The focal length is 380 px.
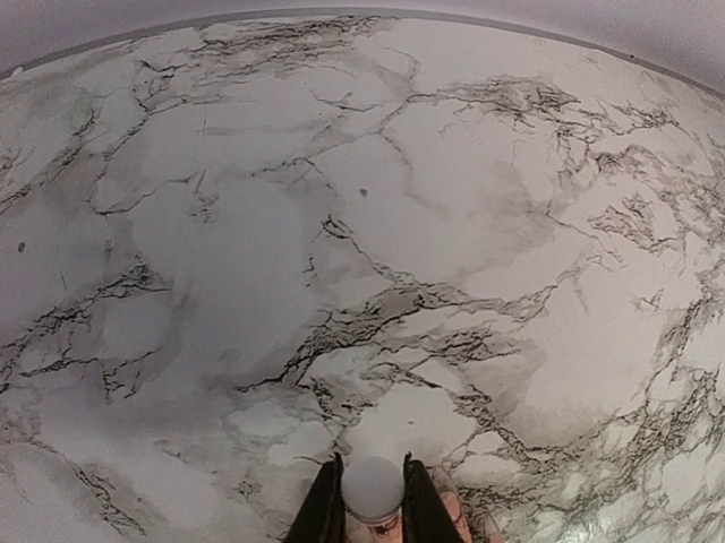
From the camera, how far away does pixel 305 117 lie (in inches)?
7.11

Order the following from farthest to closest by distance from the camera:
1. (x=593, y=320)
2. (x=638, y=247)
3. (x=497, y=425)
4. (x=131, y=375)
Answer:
1. (x=638, y=247)
2. (x=593, y=320)
3. (x=497, y=425)
4. (x=131, y=375)

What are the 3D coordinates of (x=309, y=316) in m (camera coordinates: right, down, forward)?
(-0.025, 0.016, 0.158)

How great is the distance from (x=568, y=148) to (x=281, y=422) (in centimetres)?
22.3

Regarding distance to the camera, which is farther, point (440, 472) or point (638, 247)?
point (638, 247)

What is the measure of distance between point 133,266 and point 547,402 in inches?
8.03

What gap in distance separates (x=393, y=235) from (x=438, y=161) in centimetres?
5.0

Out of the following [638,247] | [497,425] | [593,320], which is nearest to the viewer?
[497,425]

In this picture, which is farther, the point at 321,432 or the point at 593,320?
the point at 593,320

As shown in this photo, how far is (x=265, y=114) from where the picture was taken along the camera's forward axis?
0.177m

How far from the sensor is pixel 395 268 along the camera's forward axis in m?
0.169

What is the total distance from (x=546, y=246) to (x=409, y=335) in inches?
3.56

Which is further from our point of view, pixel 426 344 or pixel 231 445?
pixel 426 344

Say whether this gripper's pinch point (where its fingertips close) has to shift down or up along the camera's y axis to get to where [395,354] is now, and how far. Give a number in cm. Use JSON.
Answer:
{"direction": "up", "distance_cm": 2.1}

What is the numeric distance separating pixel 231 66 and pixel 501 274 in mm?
183

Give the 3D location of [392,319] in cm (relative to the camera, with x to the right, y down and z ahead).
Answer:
(1.0, 1.7, 16.3)

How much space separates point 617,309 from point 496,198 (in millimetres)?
97

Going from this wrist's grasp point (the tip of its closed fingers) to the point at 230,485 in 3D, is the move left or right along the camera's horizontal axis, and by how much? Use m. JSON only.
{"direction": "left", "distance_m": 0.058}

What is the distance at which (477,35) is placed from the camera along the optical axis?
0.223m

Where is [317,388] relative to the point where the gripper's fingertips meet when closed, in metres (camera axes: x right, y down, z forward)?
(-0.022, -0.008, 0.058)

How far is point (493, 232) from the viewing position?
0.183 m

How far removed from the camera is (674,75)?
0.947 ft

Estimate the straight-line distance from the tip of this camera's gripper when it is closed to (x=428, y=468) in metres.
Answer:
0.068

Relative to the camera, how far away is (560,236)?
191mm

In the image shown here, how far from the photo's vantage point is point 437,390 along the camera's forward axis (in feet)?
0.522

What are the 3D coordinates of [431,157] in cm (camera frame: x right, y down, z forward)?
(3.1, -6.2, 18.7)

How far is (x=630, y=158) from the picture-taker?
222 millimetres
